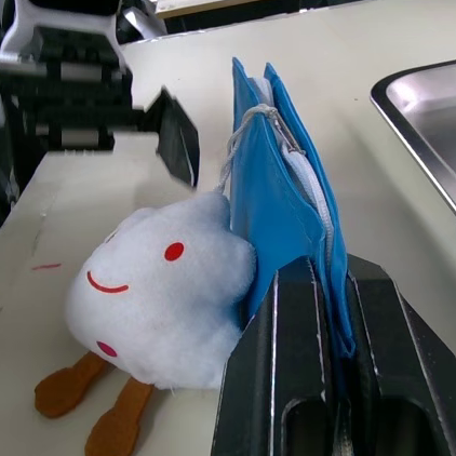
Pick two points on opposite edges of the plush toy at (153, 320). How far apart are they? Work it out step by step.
Physical span ≈ 9.9 cm
Edge pixels: (53, 417), (240, 238)
Apparent span = √((240 − 53)² + (417 − 238)²) = 259 px
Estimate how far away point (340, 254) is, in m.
0.082
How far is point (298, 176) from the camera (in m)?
0.110
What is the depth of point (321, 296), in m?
0.073
